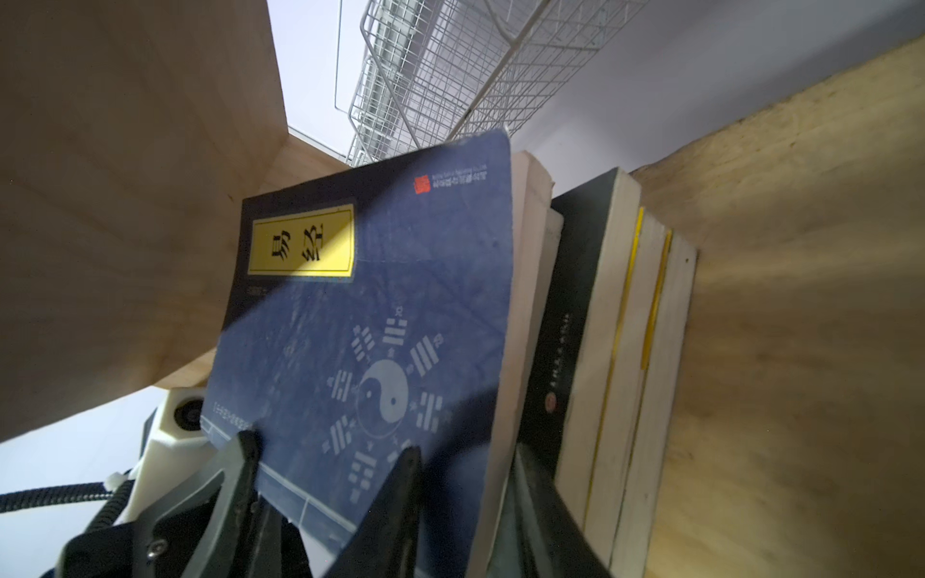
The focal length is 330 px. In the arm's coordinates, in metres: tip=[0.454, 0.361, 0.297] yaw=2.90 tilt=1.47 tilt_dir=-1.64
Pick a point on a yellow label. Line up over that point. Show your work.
Yellow label: pixel (303, 245)
Where the gripper would land: (463, 463)
Error right in the image ≈ -0.017 m
Error up in the image ≈ 0.078 m
Image right, in the arm's axes = (cos(yaw), sin(yaw)) = (cos(2.90), sin(2.90)) = (-0.971, 0.239)
Image up, in the arm's axes = (-sin(yaw), cos(yaw)) = (-0.239, -0.971)
Move = error right × image right + error up × image up = -0.017 × (-0.971, 0.239) + 0.078 × (-0.239, -0.971) = (-0.002, -0.080) m
Goal = tip + move = (0.454, 0.361) + (-0.002, -0.080) = (0.452, 0.281) m
Distance to move = √((-0.002)² + (-0.080)²) = 0.080 m
Lined up already (within 0.02 m)? 0.080 ≥ 0.02, so no
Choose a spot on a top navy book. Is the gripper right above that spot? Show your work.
Top navy book: pixel (358, 368)
Where the gripper would land: (463, 463)
Error right in the image ≈ -0.012 m
Error up in the image ≈ 0.026 m
Image right, in the arm's axes = (cos(yaw), sin(yaw)) = (cos(2.90), sin(2.90)) = (-0.971, 0.239)
Image up, in the arm's axes = (-sin(yaw), cos(yaw)) = (-0.239, -0.971)
Move = error right × image right + error up × image up = -0.012 × (-0.971, 0.239) + 0.026 × (-0.239, -0.971) = (0.005, -0.028) m
Goal = tip + move = (0.454, 0.361) + (0.005, -0.028) = (0.459, 0.333) m
Distance to move = √(0.005² + (-0.028)²) = 0.028 m
Lined up (within 0.02 m)? 0.028 ≥ 0.02, so no
